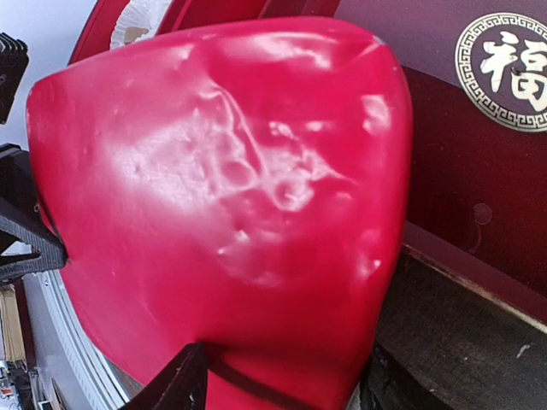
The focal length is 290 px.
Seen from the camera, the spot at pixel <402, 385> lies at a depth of 60 millimeters.
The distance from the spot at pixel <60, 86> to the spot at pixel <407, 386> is 160 millimeters.
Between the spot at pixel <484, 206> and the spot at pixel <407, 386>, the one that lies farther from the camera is the spot at pixel <484, 206>.
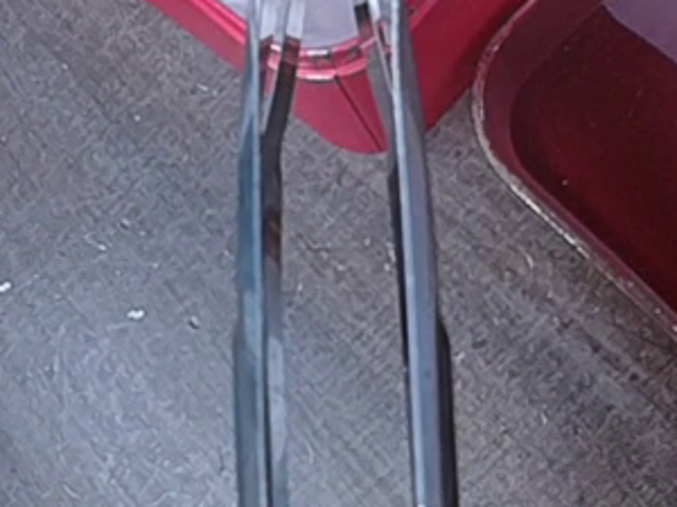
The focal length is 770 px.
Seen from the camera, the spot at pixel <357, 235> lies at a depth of 205 millimeters.
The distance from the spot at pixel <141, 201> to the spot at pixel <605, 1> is 146 millimeters.
